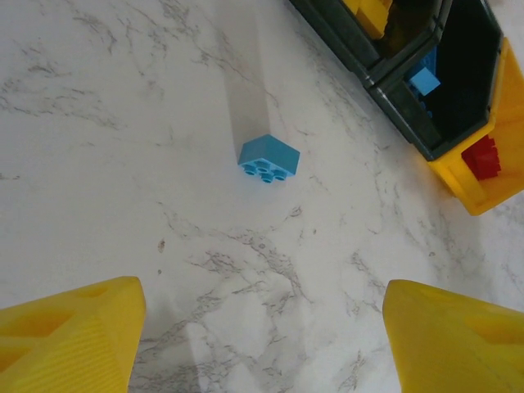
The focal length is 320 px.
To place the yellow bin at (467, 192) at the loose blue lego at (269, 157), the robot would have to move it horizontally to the left in the image.
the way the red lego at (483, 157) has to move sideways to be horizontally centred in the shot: left.
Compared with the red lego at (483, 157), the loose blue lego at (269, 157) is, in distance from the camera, closer.
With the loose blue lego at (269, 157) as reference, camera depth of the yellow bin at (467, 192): farther.
